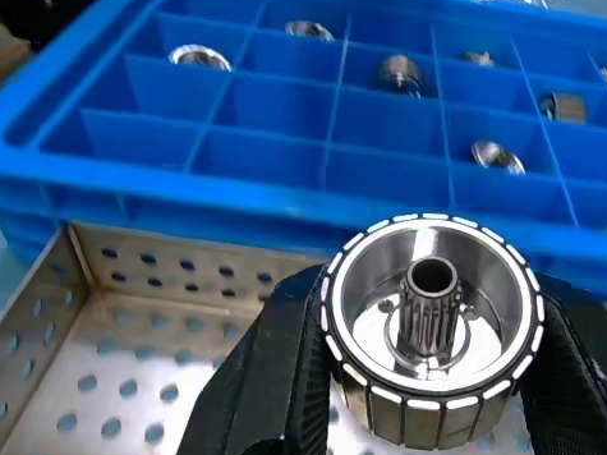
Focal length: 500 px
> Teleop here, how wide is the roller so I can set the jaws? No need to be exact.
0.03 m
